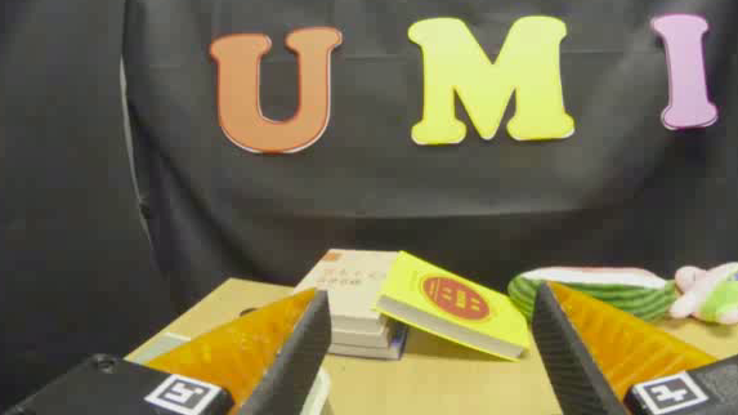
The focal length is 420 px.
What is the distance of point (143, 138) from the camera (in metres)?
0.994

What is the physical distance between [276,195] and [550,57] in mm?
691

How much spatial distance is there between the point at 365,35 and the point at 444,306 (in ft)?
2.031

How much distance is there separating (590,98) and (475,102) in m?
0.243

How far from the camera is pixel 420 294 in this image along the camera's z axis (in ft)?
2.134

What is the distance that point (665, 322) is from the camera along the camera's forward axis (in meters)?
0.601

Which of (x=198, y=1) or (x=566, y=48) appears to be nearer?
(x=566, y=48)

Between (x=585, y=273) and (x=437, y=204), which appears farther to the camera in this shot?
(x=437, y=204)

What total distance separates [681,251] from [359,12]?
0.985 metres

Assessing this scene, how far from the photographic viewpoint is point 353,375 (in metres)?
0.640

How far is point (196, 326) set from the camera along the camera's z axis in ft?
2.554

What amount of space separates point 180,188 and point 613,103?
3.461ft

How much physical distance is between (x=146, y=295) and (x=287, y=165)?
635 mm

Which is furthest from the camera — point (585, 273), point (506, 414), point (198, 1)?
point (198, 1)

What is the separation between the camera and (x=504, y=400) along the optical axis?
53.5cm

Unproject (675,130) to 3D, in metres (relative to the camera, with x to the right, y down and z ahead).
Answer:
(0.657, -0.156, 0.704)

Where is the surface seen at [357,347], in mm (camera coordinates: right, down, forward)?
(-26, 266, 648)

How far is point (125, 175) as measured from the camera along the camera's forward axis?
98.0 centimetres

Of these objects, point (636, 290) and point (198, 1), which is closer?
point (636, 290)

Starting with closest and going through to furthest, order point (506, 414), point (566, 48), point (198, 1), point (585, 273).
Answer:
1. point (506, 414)
2. point (585, 273)
3. point (566, 48)
4. point (198, 1)

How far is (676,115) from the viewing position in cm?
69.3

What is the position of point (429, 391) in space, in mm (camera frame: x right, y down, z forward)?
(79, 336, 586)

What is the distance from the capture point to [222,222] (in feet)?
3.261
